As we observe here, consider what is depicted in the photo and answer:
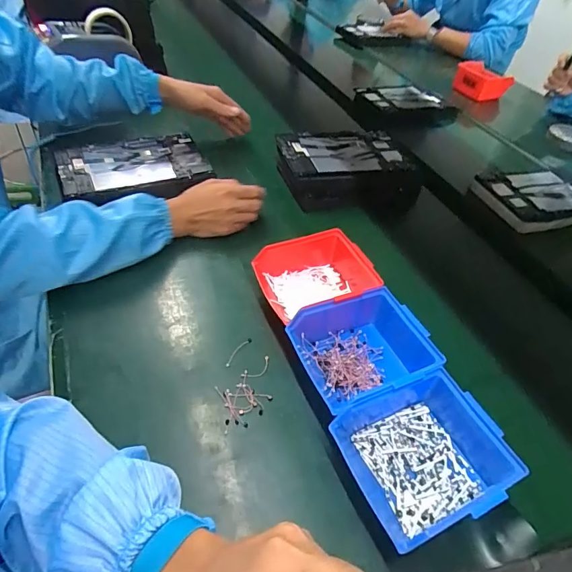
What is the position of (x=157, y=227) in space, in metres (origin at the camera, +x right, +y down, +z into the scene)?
(-0.179, -0.082, 0.574)

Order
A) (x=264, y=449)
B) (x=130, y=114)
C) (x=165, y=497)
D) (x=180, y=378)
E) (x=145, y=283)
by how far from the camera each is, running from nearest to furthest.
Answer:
(x=165, y=497) < (x=264, y=449) < (x=180, y=378) < (x=145, y=283) < (x=130, y=114)

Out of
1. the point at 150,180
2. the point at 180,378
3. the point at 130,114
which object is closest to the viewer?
the point at 180,378

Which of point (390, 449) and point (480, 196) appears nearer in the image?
point (390, 449)

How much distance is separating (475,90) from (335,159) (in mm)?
697

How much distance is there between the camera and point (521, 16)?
4.664ft

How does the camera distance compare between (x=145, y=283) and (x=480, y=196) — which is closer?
(x=145, y=283)

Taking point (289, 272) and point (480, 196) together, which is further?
point (480, 196)

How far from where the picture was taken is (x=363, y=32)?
1525mm

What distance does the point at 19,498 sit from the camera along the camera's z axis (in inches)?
11.52

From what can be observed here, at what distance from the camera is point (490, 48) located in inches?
55.41

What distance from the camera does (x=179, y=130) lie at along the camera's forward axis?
0.824m

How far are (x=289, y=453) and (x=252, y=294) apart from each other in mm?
225

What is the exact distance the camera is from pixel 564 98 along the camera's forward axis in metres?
1.100

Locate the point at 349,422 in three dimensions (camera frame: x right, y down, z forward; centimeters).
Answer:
(6.7, 14.5, 43.8)

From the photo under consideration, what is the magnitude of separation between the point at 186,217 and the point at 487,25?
56.50 inches

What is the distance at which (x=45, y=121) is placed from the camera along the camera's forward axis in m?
0.790

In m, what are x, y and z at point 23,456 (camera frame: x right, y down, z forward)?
(-0.198, 0.128, 0.311)

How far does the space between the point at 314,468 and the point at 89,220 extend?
40.0cm

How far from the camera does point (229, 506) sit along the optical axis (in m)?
0.381

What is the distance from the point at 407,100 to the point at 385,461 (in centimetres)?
100.3

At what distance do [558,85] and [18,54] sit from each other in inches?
47.69

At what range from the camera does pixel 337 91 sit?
1227 mm
